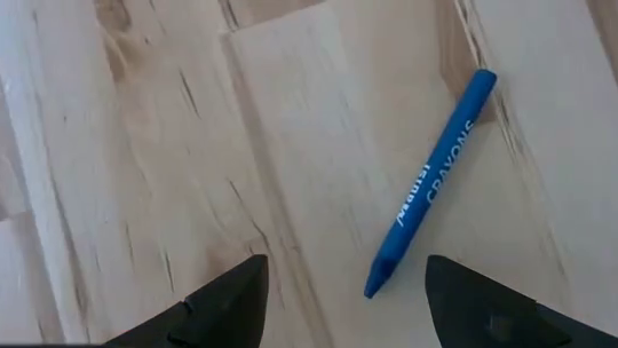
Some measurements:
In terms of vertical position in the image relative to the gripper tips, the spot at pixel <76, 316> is further down.
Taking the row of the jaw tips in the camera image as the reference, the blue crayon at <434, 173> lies above it.
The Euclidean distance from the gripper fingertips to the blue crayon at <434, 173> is 0.045 meters.
